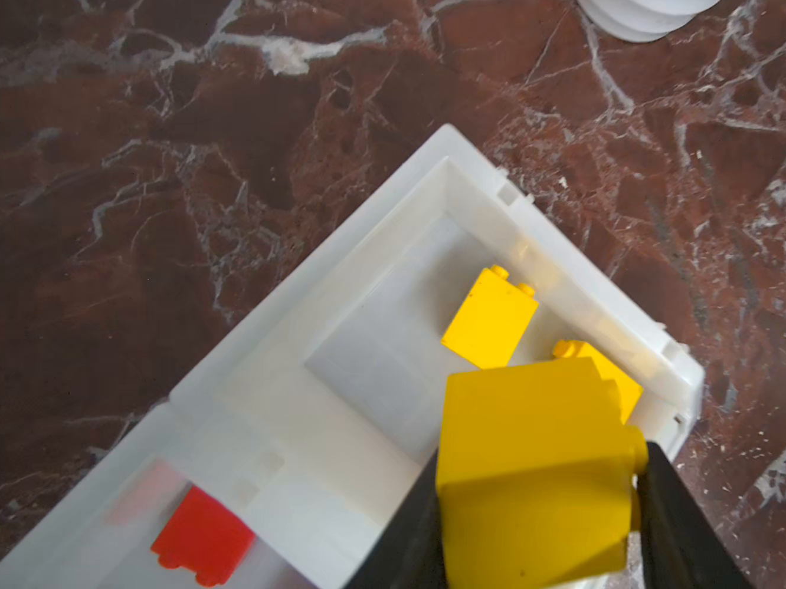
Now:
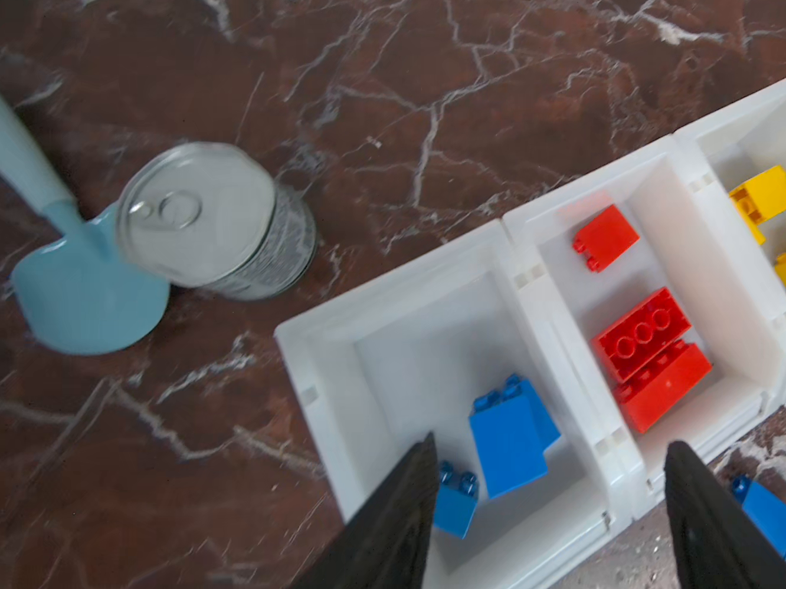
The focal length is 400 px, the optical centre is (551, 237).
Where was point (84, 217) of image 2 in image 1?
out of view
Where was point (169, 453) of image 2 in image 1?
out of view
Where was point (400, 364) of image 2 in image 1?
out of view
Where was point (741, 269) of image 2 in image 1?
out of view
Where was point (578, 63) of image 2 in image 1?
[109, 180]
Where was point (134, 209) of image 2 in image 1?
out of view
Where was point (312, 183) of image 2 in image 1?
out of view
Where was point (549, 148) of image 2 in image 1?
[85, 376]
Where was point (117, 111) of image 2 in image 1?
out of view
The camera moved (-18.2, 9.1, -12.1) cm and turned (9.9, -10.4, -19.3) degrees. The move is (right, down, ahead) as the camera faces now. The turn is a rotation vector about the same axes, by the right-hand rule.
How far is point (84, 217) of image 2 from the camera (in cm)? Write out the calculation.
In image 1: out of view, so can't triangulate
Estimated depth ≈ 26.0 cm
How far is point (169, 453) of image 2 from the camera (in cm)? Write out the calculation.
In image 1: out of view, so can't triangulate
Estimated depth ≈ 23.6 cm
